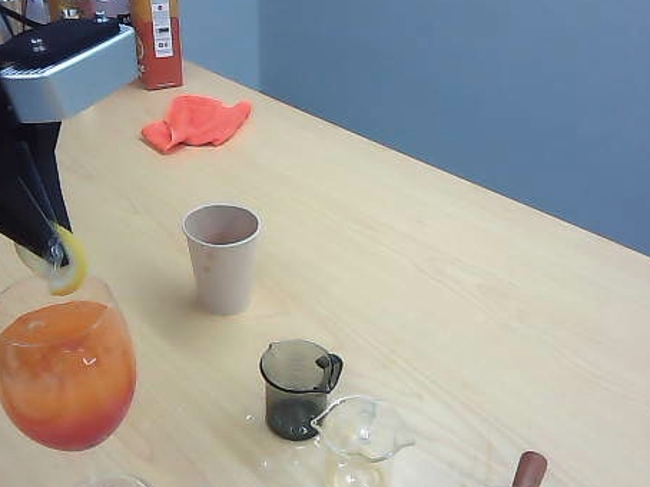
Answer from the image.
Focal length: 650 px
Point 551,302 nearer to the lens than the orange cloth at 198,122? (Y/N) Y
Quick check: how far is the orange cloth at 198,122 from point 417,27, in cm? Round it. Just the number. 107
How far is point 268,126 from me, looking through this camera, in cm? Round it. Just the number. 104
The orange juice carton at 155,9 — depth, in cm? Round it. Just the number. 107
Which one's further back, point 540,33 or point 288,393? point 540,33
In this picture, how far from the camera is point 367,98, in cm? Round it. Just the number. 209
